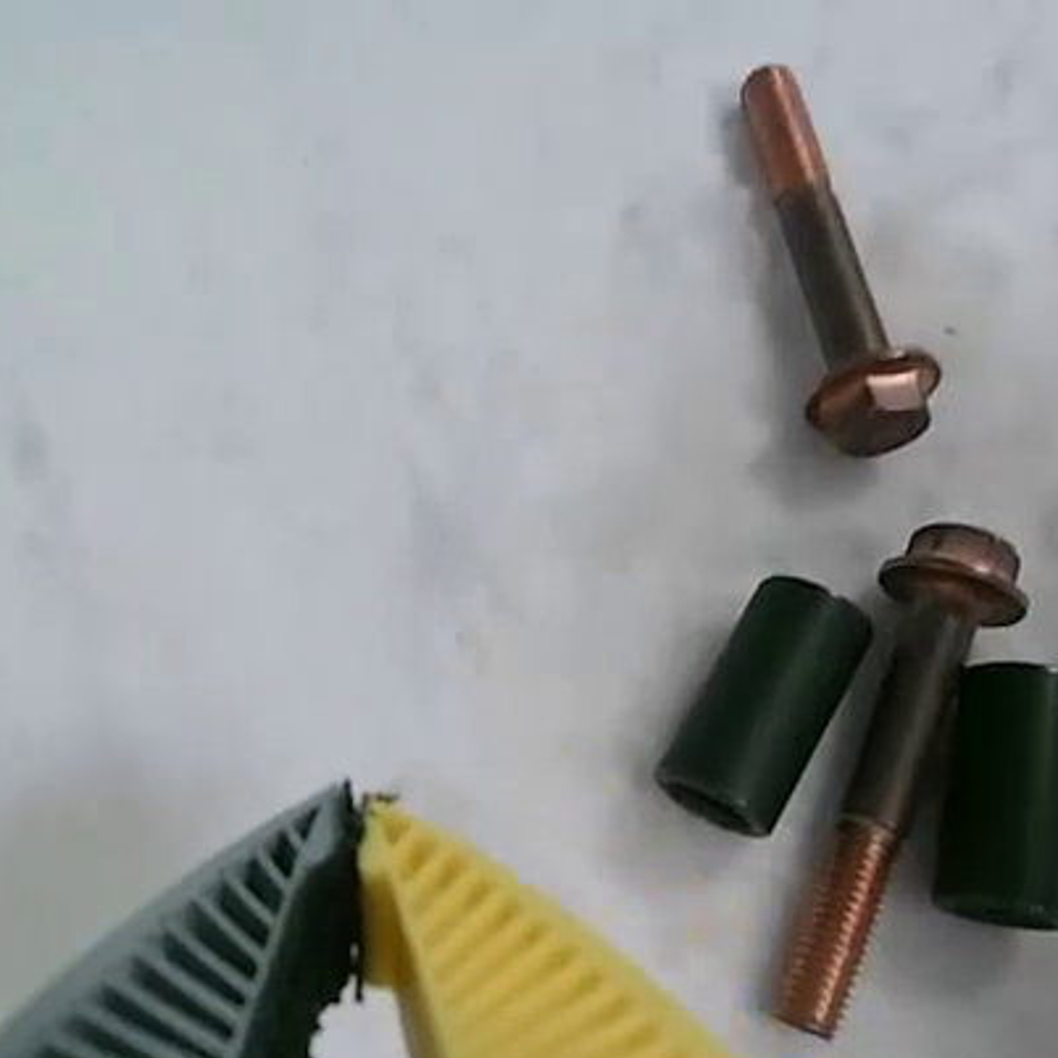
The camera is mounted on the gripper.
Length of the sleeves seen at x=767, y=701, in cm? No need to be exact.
4 centimeters

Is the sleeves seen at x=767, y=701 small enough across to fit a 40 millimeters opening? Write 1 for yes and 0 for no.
1

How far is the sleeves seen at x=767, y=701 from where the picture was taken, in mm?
164 millimeters

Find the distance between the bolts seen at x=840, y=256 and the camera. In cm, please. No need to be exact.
19 centimeters

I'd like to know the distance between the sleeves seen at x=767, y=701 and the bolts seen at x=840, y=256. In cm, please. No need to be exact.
8 centimeters

